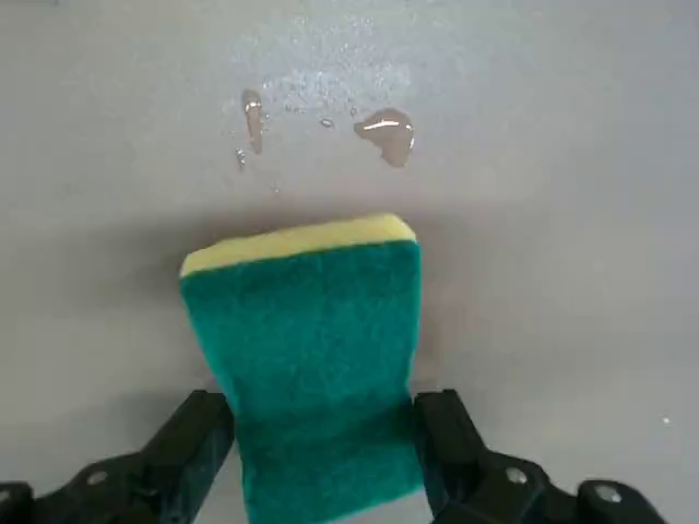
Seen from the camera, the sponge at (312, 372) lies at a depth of 126mm.
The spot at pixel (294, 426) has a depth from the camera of 131mm.
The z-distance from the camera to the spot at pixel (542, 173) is 152mm.
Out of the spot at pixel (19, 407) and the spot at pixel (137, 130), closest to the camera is the spot at pixel (137, 130).
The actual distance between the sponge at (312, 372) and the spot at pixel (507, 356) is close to 87mm.
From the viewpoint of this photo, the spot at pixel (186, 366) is 164mm away.
